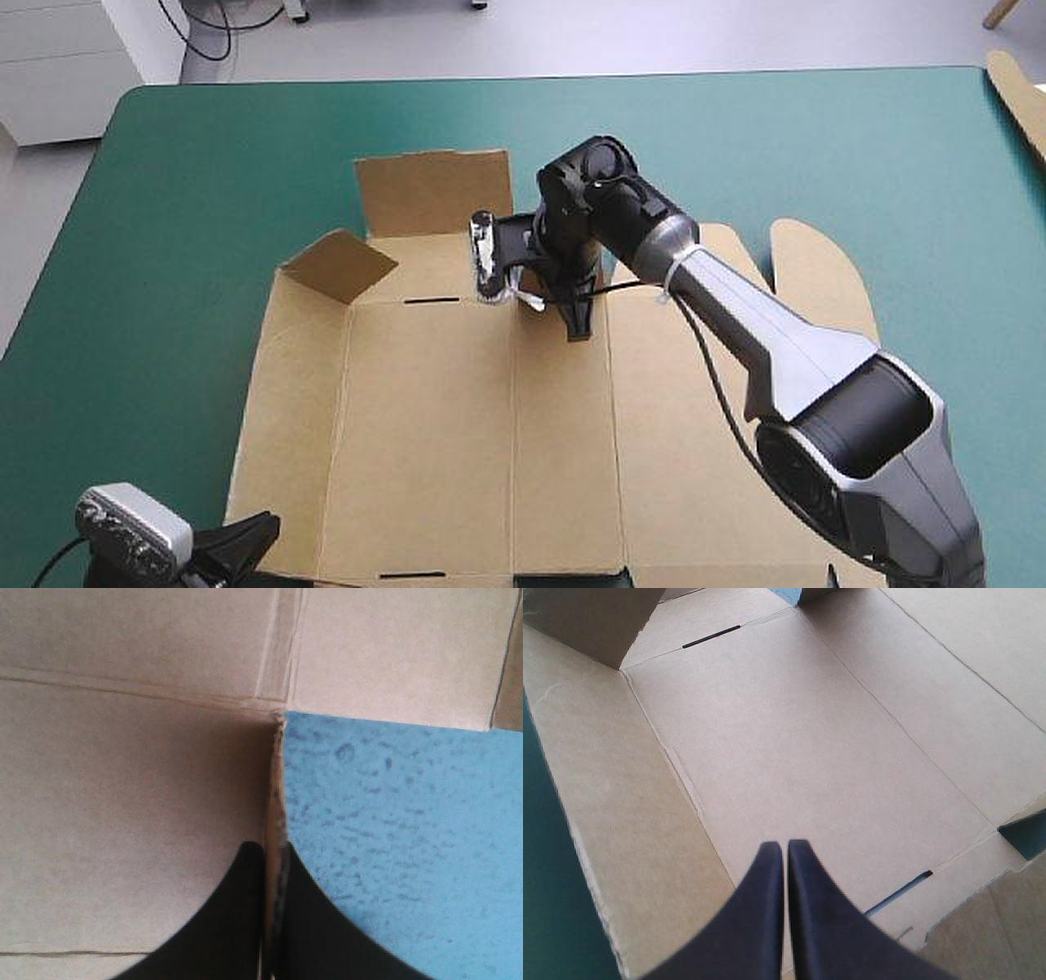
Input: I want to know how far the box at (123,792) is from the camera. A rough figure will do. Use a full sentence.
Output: The distance between the camera and the box at (123,792) comes out to 162 millimeters.
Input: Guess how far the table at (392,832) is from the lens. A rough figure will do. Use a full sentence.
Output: The scene depth at the table at (392,832) is 208 millimeters.
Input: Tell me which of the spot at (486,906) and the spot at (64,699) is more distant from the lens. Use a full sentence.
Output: Of the spot at (486,906) and the spot at (64,699), the one sitting further away is the spot at (486,906).
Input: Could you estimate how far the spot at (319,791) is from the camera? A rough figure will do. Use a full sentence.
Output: The image puts the spot at (319,791) at a depth of 189 millimeters.
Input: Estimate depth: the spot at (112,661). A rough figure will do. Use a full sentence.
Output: Measured from the camera, the spot at (112,661) is 147 millimeters away.
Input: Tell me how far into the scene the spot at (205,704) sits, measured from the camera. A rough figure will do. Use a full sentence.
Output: The spot at (205,704) has a depth from the camera of 159 millimeters.
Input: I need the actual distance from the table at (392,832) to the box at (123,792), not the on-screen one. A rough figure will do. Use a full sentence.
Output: The direct distance between the table at (392,832) and the box at (123,792) works out to 133 millimeters.
